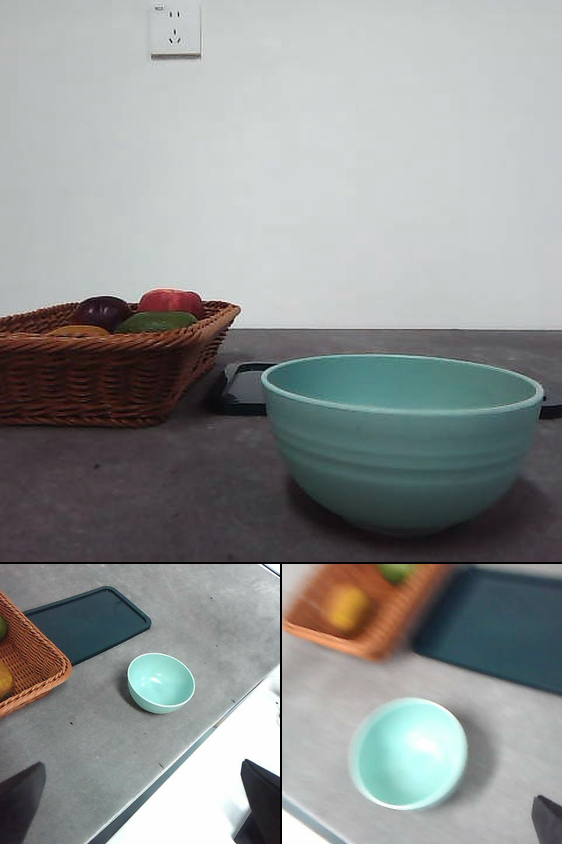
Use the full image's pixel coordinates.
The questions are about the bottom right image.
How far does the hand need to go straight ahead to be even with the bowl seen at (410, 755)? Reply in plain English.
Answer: Along where the gripper points, the separation between its tips and the bowl seen at (410, 755) is 25.4 cm.
